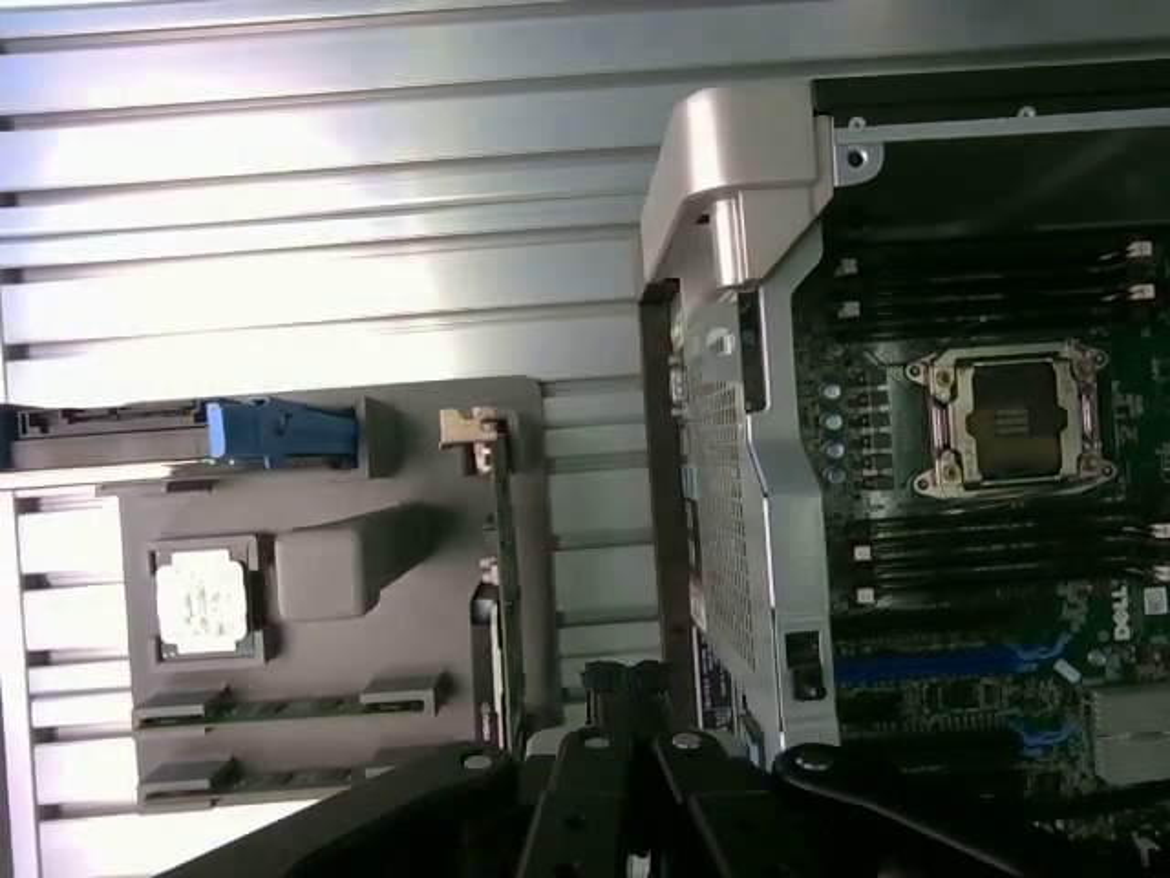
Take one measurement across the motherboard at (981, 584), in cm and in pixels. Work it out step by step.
Real size ≈ 27.5 cm
Opposite edges: (981, 240), (981, 794)
Size in pixels = 794 − 240 = 554 px
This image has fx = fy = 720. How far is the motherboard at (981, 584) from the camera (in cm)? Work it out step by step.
Depth = focal length × real size ÷ size in pixels = 720 × 27.5 ÷ 554 = 35.7 cm
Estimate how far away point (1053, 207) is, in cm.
31.7
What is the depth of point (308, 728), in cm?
35.9
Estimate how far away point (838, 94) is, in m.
0.205
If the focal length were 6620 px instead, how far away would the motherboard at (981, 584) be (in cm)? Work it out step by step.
Depth = focal length × real size ÷ size in pixels = 6620 × 27.5 ÷ 554 = 328.6 cm
